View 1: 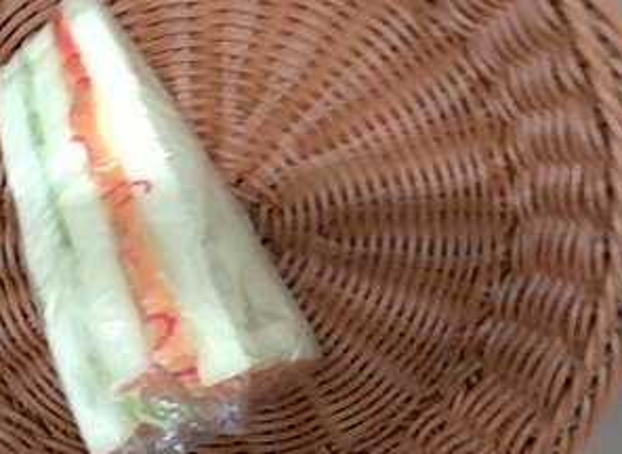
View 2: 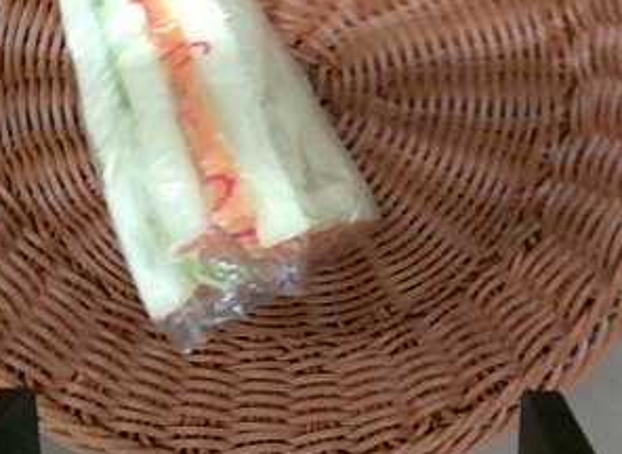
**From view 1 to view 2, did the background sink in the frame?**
no

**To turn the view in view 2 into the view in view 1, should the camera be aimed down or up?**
up

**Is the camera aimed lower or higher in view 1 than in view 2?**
higher

